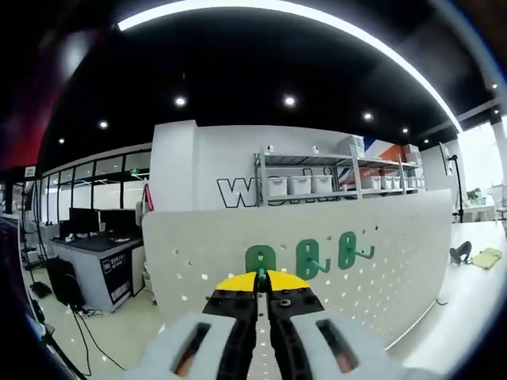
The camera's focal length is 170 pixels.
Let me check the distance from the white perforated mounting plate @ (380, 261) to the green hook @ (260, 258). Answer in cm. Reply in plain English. Best guess: 18 centimetres.
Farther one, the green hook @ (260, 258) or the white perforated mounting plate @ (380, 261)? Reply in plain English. The white perforated mounting plate is more distant.
